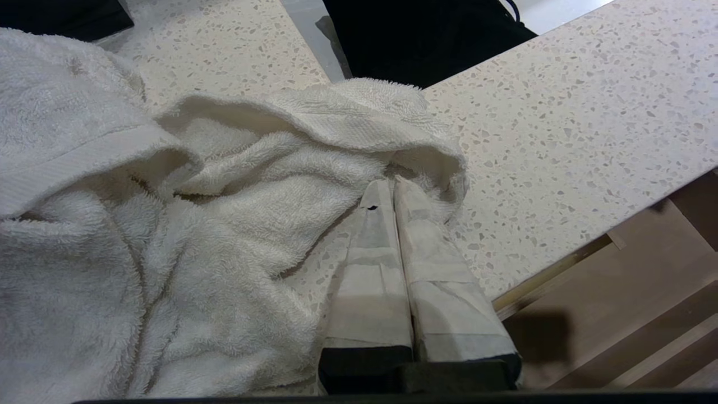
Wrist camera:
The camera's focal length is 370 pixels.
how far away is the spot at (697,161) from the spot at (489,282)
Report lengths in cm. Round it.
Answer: Around 15 centimeters.
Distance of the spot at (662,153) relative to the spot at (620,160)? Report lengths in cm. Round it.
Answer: Around 3 centimeters.
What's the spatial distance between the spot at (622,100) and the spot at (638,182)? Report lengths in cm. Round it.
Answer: Around 6 centimeters.
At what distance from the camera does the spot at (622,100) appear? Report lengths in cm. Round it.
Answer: Around 23 centimeters.
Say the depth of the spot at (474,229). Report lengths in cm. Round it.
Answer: Around 20 centimeters.
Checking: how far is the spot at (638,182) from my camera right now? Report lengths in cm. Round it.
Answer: Around 21 centimeters.
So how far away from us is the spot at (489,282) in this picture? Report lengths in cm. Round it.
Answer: Around 19 centimeters.
